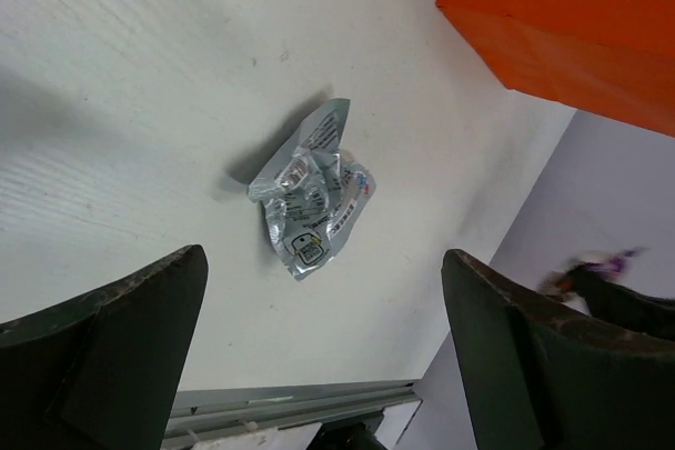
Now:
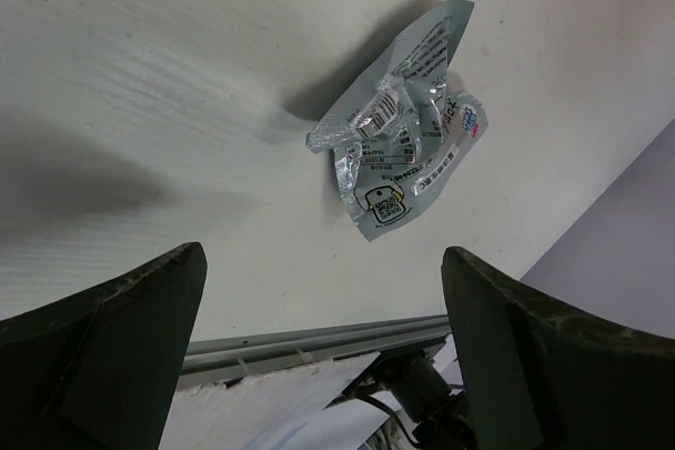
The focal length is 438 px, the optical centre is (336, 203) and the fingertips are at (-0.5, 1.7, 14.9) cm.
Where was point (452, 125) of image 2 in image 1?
[349, 185]
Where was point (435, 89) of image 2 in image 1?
[332, 156]
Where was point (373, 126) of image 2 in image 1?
[292, 182]
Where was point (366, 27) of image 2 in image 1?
[282, 116]
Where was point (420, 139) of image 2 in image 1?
[327, 194]
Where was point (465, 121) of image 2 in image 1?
[359, 182]
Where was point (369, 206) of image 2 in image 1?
[295, 251]
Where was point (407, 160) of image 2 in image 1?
[320, 210]
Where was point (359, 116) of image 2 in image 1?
[281, 174]
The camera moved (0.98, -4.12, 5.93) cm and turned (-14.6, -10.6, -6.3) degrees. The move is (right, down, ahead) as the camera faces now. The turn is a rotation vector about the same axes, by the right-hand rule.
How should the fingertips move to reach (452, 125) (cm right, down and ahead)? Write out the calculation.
In image 1: (349, 185)
Lens distortion: small
Corrected for the turn = (349, 185) rotated by (14.6, 10.6, 6.3) degrees = (443, 74)
Shift in y = 74 - 125 = -51 px
Pixels from centre = 74 - 203 = -129 px
Depth = (focal length * move down - pixels from centre * move ahead) / shift = (438 * (-4.12) - (-129) * 5.93) / (-51) = (-1804.56 - (-764.97)) / (-51) = -1039.59 / (-51) = 20.4 cm
Right of the camera = (x - centre x) * depth / focal length = (452 - 336) * 20.4 / 438 = 5.4 cm
Down from the camera = (y - centre y) * depth / focal length = (125 - 203) * 20.4 / 438 = -3.6 cm
From the fingertips = (right, down, depth) - fingertips = (5.4, -3.6, 20.4) - (-0.5, 1.7, 14.9) = (5.9, -5.3, 5.5) cm
Between the fingers? no
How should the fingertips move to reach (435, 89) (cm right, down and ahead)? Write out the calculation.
In image 1: (332, 156)
Lens distortion: small
Corrected for the turn = (332, 156) rotated by (14.6, 10.6, 6.3) degrees = (429, 40)
Shift in y = 40 - 89 = -49 px
Pixels from centre = 40 - 203 = -163 px
Depth = (focal length * move down - pixels from centre * move ahead) / shift = (438 * (-4.12) - (-163) * 5.93) / (-49) = (-1804.56 - (-966.59)) / (-49) = -837.97 / (-49) = 17.1 cm
Right of the camera = (x - centre x) * depth / focal length = (435 - 336) * 17.1 / 438 = 3.9 cm
Down from the camera = (y - centre y) * depth / focal length = (89 - 203) * 17.1 / 438 = -4.5 cm
From the fingertips = (right, down, depth) - fingertips = (3.9, -4.5, 17.1) - (-0.5, 1.7, 14.9) = (4.4, -6.2, 2.2) cm
Between the fingers? no
